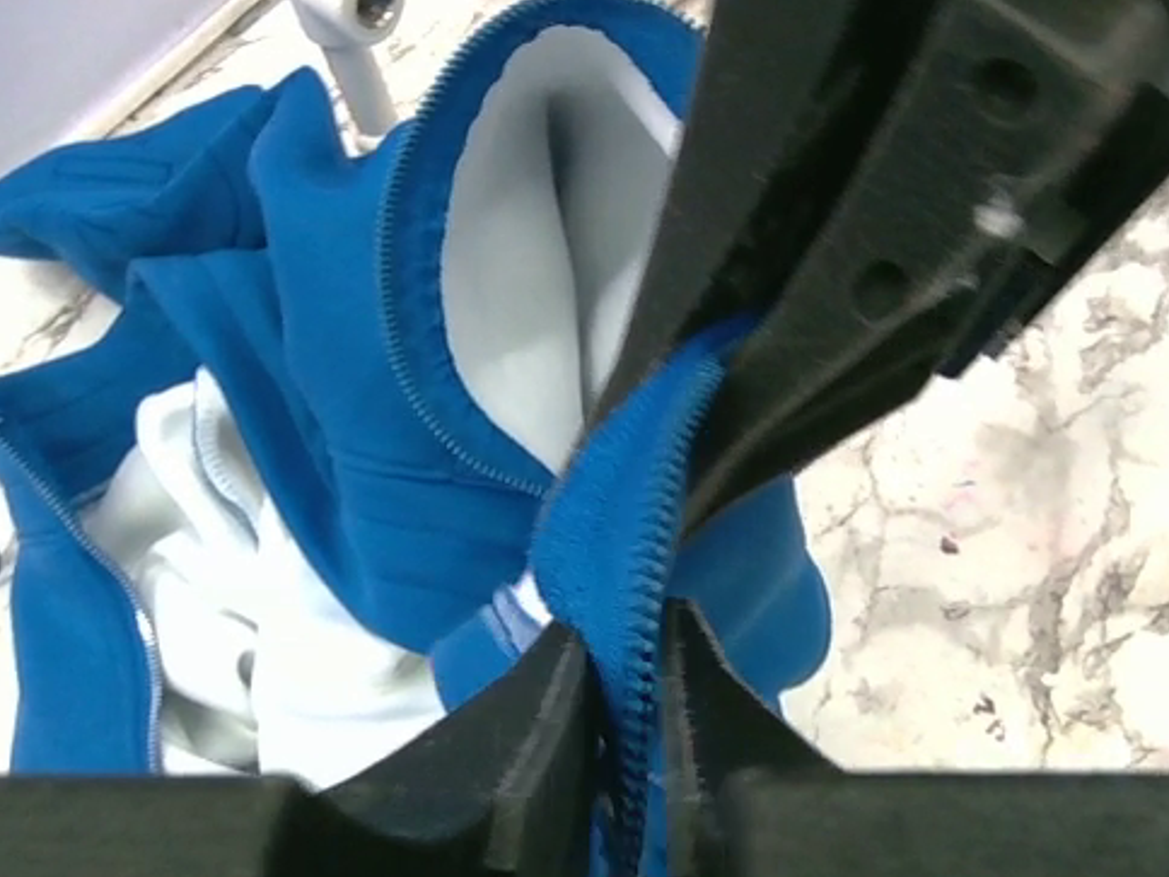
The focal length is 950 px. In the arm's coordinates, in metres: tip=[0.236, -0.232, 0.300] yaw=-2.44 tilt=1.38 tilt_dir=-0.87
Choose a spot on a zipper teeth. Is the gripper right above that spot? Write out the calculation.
Zipper teeth: at (56, 506)
Spot straight below the gripper: (631, 619)
Error right in the picture ≈ -0.237 m
Error up in the picture ≈ 0.121 m
Picture right, in the arm's axes = (cos(yaw), sin(yaw)) = (cos(-2.44), sin(-2.44)) = (-0.764, -0.645)
Picture up, in the arm's axes = (-sin(yaw), cos(yaw)) = (0.645, -0.764)
Move = error right × picture right + error up × picture up = -0.237 × (-0.764, -0.645) + 0.121 × (0.645, -0.764) = (0.259, 0.060) m
Goal = tip + move = (0.236, -0.232) + (0.259, 0.060) = (0.495, -0.172) m
Length of the move = √(0.259² + 0.060²) = 0.266 m
Lined up (within 0.02 m)? 0.266 ≥ 0.02, so no
